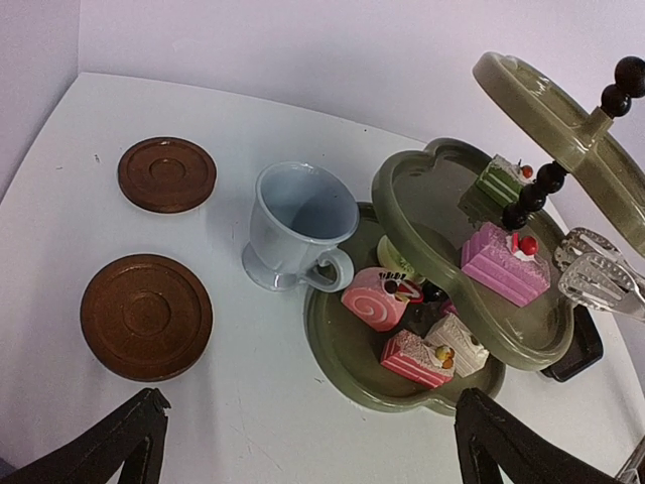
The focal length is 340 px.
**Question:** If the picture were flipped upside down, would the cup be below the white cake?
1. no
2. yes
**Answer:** 2

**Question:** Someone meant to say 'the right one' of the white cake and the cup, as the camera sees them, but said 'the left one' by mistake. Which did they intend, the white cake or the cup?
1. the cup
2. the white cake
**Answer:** 2

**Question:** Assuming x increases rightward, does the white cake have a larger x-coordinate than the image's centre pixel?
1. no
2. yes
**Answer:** 2

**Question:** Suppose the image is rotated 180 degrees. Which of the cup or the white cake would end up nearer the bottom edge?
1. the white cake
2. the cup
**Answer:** 2

